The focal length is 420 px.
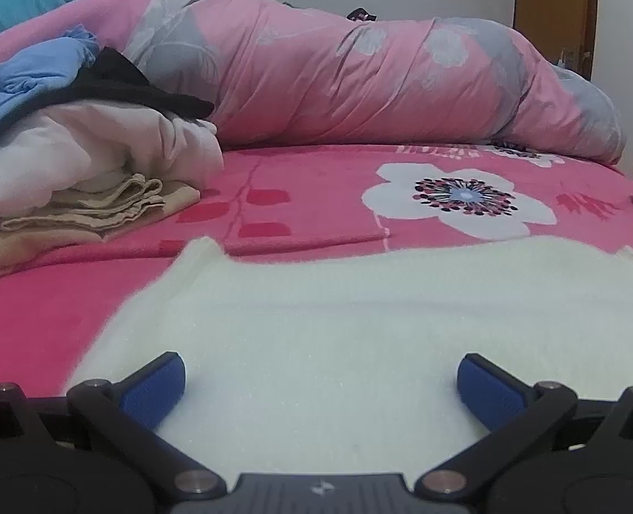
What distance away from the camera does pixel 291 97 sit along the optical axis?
0.539m

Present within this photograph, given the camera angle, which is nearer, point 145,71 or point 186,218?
point 186,218

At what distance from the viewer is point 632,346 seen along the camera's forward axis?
15.5 centimetres

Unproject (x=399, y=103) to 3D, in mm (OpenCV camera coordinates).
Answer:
(125, -233, 600)

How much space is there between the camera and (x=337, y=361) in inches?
5.88

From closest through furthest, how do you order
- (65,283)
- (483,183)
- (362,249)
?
(65,283)
(362,249)
(483,183)

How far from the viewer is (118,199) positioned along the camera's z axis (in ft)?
1.125

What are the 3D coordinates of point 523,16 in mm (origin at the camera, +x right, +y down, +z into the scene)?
(1273, -1491, 2062)

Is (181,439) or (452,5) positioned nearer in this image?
(181,439)

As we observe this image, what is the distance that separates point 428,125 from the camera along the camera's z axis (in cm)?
64.6

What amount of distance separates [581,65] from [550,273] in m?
2.049

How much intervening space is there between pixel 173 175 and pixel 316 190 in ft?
0.503

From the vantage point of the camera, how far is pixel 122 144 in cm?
33.9

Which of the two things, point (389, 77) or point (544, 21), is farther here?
point (544, 21)

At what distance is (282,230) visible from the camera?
361 mm

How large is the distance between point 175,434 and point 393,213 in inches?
13.09

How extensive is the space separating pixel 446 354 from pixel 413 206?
297mm

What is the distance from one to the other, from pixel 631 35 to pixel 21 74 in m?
2.083

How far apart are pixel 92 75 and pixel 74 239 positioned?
0.207 meters

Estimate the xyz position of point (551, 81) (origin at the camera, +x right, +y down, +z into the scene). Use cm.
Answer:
(51.7, -38.9, 76.6)

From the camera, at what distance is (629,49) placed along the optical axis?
4.282 feet

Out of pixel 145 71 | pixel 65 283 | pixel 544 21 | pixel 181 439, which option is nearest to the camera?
pixel 181 439

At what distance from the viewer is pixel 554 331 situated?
0.164 m
